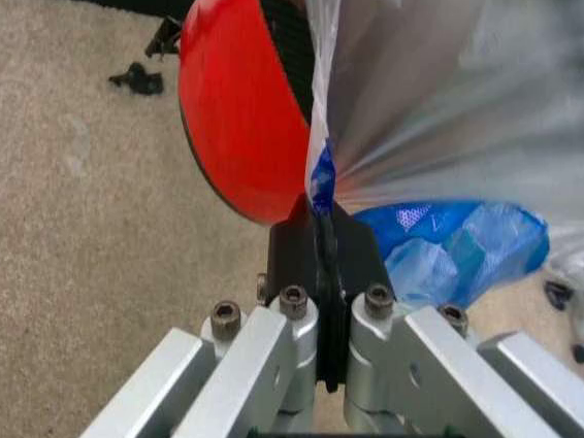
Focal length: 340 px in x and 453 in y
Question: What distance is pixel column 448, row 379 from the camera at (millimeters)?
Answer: 67mm or so.

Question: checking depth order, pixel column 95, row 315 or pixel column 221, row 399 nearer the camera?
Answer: Closer: pixel column 221, row 399

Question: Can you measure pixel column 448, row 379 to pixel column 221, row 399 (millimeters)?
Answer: I get 45mm.

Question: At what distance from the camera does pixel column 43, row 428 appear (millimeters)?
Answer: I'd estimate 299mm.

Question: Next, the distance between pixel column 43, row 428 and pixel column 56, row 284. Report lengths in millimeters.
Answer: About 100mm apart.

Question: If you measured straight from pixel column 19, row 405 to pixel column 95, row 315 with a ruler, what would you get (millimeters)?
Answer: Estimated: 81mm.

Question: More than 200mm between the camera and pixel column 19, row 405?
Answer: yes

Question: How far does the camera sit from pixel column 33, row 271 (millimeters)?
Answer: Pixel column 33, row 271 sits about 330mm away.

